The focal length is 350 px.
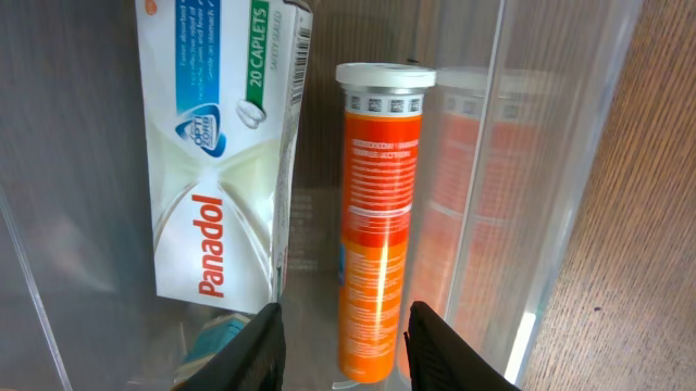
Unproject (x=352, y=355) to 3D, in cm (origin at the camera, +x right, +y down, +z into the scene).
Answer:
(0.2, 7.1, 15.7)

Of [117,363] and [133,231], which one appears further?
[117,363]

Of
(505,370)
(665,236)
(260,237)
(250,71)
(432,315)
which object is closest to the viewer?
(432,315)

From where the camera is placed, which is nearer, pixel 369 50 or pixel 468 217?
pixel 369 50

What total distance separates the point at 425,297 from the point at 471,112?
9.5 centimetres

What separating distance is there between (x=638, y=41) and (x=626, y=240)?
0.088m

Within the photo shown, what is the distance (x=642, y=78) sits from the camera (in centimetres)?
13.8

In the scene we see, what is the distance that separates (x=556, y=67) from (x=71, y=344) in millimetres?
299

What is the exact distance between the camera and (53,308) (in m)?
0.202

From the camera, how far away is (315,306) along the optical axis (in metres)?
0.190

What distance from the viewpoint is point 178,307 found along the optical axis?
195mm

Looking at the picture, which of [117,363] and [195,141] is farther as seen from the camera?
[117,363]

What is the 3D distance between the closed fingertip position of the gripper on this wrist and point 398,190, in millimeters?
51

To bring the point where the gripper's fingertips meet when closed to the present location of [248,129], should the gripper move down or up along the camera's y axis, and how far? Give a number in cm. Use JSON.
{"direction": "up", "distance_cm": 5.7}

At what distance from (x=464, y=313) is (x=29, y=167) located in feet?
0.750

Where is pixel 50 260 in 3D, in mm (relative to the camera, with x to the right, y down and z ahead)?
(-160, 34, 188)

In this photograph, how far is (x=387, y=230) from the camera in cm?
13.2

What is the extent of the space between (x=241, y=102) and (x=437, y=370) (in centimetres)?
9.6

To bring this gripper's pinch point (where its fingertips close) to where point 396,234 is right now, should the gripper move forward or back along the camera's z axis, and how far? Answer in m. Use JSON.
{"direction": "forward", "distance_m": 0.039}

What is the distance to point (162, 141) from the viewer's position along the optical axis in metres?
0.124

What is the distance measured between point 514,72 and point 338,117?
0.241 feet

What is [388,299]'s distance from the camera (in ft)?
0.477

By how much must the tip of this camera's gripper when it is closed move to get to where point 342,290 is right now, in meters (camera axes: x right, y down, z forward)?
(-0.001, 0.006, 0.055)

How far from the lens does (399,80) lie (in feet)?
0.367

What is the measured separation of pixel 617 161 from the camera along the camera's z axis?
0.152 metres

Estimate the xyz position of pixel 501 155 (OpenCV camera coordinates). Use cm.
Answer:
(6.7, -1.8, 15.4)

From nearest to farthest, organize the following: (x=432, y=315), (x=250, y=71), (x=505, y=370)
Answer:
(x=432, y=315) < (x=250, y=71) < (x=505, y=370)
